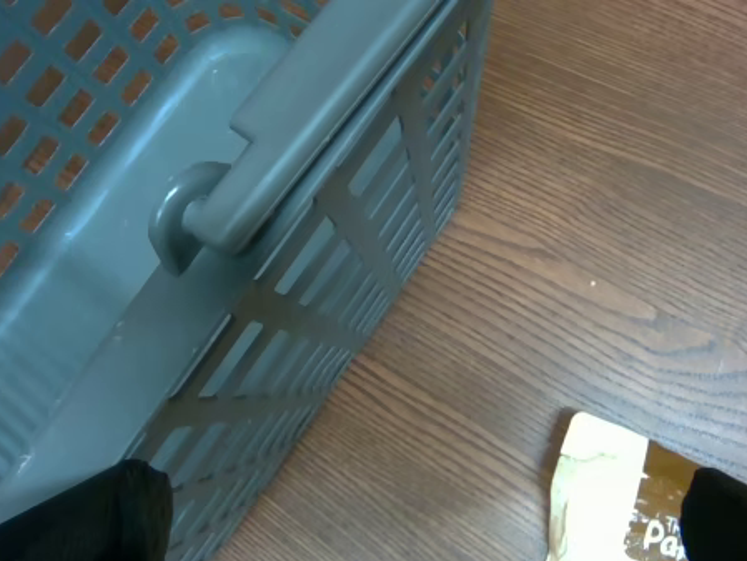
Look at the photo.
Q1. Compared with the jaws, is the grey plastic basket located at x=182, y=147 on the left or the right?
A1. left

Q2. In gripper-forward terms, how far away is the grey plastic basket located at x=182, y=147 from the tips, in millimetres? Roughly is fine. Number only.
A2. 328

